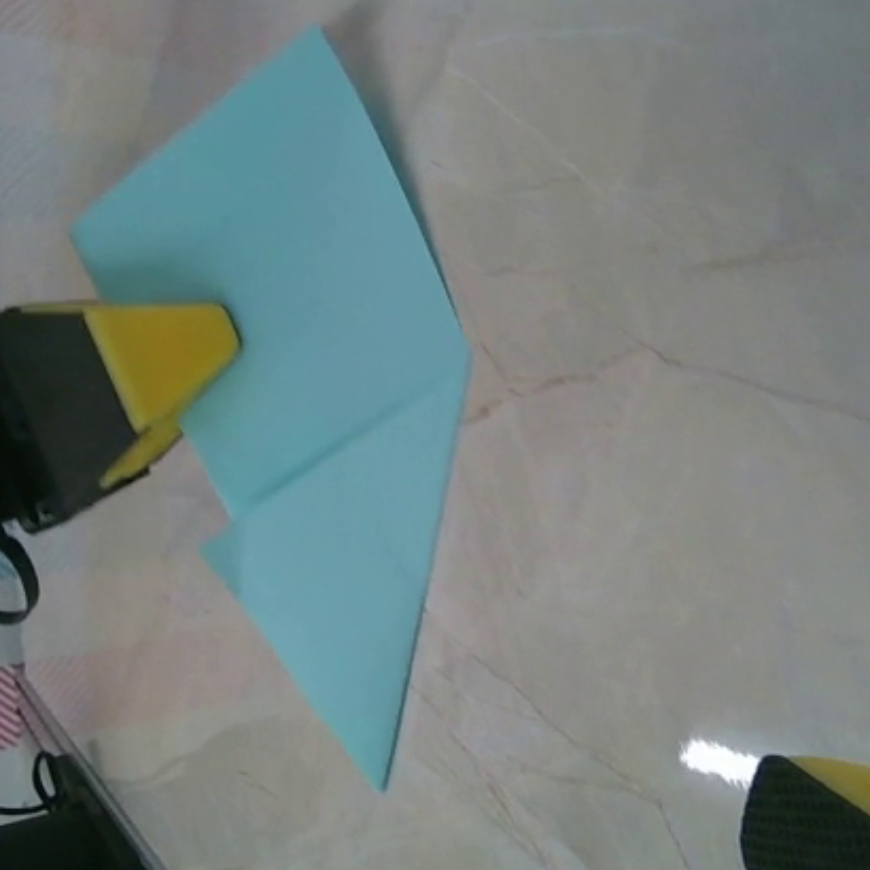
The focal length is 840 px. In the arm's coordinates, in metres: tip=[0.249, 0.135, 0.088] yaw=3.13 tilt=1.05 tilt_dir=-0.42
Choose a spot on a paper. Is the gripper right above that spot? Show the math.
Paper: pixel (304, 402)
Where the gripper would land: (774, 669)
Gap right in the image ≈ -0.130 m
Gap up in the image ≈ 0.045 m
Image right, in the arm's axes = (cos(yaw), sin(yaw)) = (cos(3.13), sin(3.13)) = (-1.000, 0.012)
Image up, in the arm's axes = (-sin(yaw), cos(yaw)) = (-0.012, -1.000)
Move = gap right × image right + gap up × image up = -0.130 × (-1.000, 0.012) + 0.045 × (-0.012, -1.000) = (0.129, -0.047) m
Goal = tip + move = (0.249, 0.135) + (0.129, -0.047) = (0.378, 0.088) m
Distance to move = √(0.129² + (-0.047)²) = 0.137 m
Lined up (within 0.02 m)? 0.137 ≥ 0.02, so no
